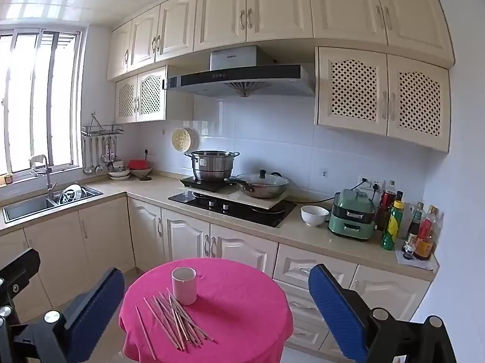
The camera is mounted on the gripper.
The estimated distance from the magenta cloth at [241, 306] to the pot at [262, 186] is 70.5 centimetres.
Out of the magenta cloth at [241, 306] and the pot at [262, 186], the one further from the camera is the pot.
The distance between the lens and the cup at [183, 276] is 73.9 centimetres.
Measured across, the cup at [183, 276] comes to 7.6 centimetres.
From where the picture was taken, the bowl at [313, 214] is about 119.3 centimetres away.
